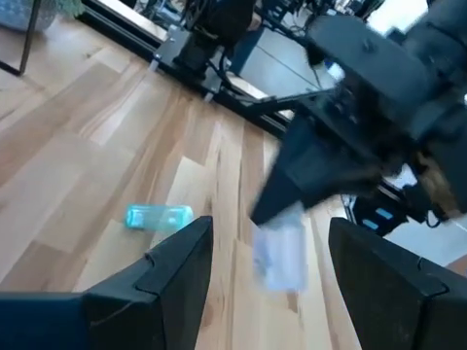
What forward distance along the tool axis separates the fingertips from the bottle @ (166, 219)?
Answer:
187 millimeters.
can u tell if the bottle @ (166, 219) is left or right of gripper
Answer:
Left.
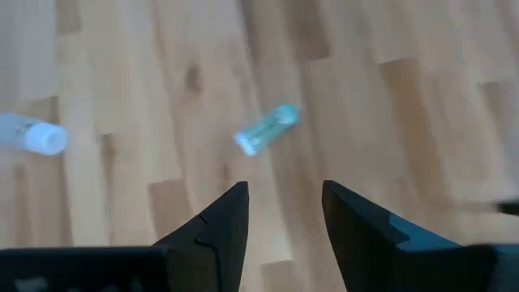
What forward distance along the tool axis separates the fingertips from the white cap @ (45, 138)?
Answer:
150 millimeters.
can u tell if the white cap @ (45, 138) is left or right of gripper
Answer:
Left.
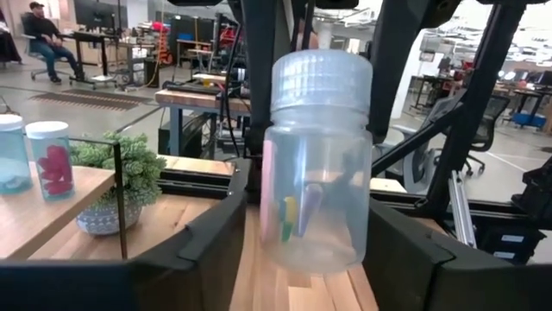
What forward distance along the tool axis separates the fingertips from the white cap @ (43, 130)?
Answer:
113 millimeters.
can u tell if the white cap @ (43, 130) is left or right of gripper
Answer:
Left.
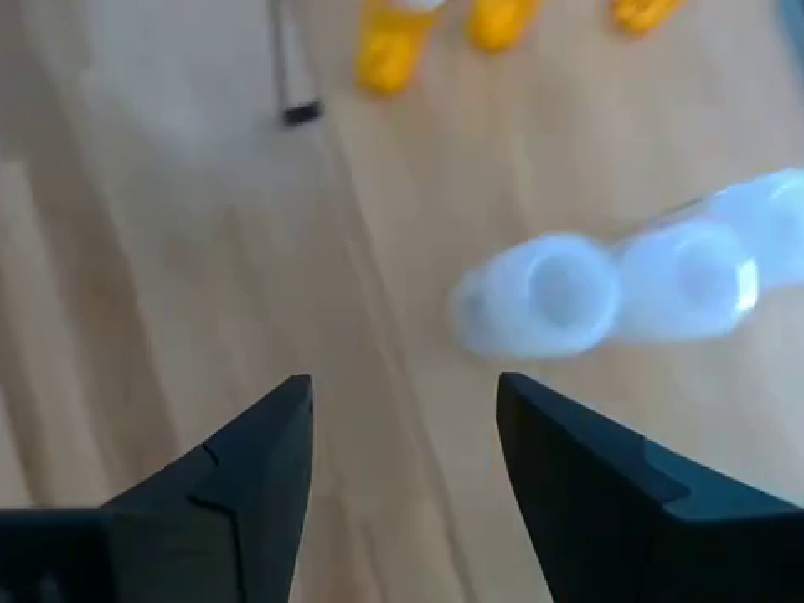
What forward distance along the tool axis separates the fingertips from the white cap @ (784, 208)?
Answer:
53 millimeters.
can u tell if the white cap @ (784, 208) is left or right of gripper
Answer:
Right.
